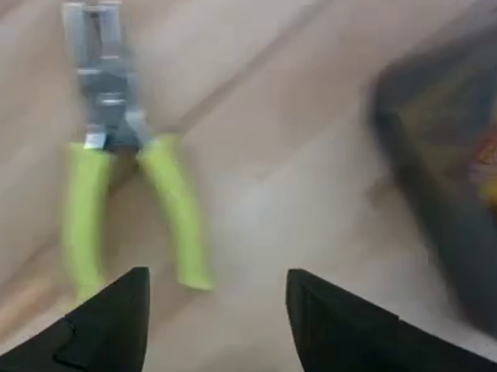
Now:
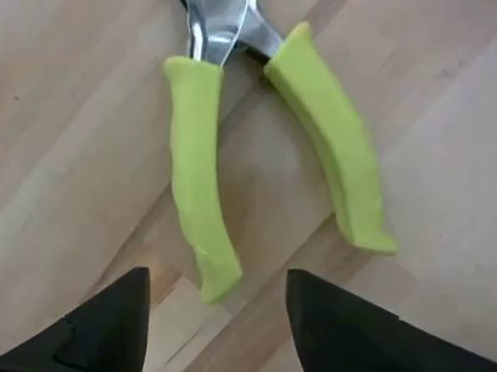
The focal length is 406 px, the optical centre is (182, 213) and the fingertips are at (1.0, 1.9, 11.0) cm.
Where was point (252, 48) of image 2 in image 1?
[128, 144]
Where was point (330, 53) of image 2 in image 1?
[183, 154]
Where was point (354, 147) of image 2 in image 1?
[191, 219]
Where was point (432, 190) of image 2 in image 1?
[242, 251]
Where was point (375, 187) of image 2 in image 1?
[201, 247]
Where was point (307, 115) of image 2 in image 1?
[163, 193]
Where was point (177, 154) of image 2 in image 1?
[67, 207]
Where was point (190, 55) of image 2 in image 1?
[85, 144]
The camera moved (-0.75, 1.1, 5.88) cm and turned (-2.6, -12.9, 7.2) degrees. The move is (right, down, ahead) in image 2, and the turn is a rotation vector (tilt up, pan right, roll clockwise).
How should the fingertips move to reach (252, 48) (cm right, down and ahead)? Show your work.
In image 1: (128, 144)
Lens distortion: small
Without the rotation = (128, 144) rotated by (2.6, 12.9, -7.2) degrees = (210, 127)
Disparity in y = 127 - 48 = 79 px
Pixels from centre = 127 - 213 = -86 px
Depth = (focal length × move down - pixels from centre × move ahead) / disparity = (406 × 1.1 - (-86) × 5.88) / 79 = (446.6 - (-505.68)) / 79 = 952.28 / 79 = 12.1 cm
Right of the camera = (x - centre x) × depth / focal length = (252 - 182) × 12.1 / 406 = 2.1 cm
Down from the camera = (y - centre y) × depth / focal length = (48 - 213) × 12.1 / 406 = -4.9 cm
From the fingertips = (right, down, depth) - fingertips = (2.1, -4.9, 12.1) - (1.0, 1.9, 11.0) = (1.1, -6.8, 1.1) cm
Between the fingers? no
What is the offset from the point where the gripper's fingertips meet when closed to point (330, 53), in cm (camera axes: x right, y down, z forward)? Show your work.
In image 1: (183, 154)
Lens distortion: small
Without the rotation = (183, 154) rotated by (2.6, 12.9, -7.2) degrees = (267, 128)
Disparity in y = 128 - 53 = 75 px
Pixels from centre = 128 - 213 = -85 px
Depth = (focal length × move down - pixels from centre × move ahead) / disparity = (406 × 1.1 - (-85) × 5.88) / 75 = (446.6 - (-499.8)) / 75 = 946.4 / 75 = 12.6 cm
Right of the camera = (x - centre x) × depth / focal length = (330 - 182) × 12.6 / 406 = 4.6 cm
Down from the camera = (y - centre y) × depth / focal length = (53 - 213) × 12.6 / 406 = -5.0 cm
From the fingertips = (right, down, depth) - fingertips = (4.6, -5.0, 12.6) - (1.0, 1.9, 11.0) = (3.6, -6.9, 1.6) cm
Between the fingers? no
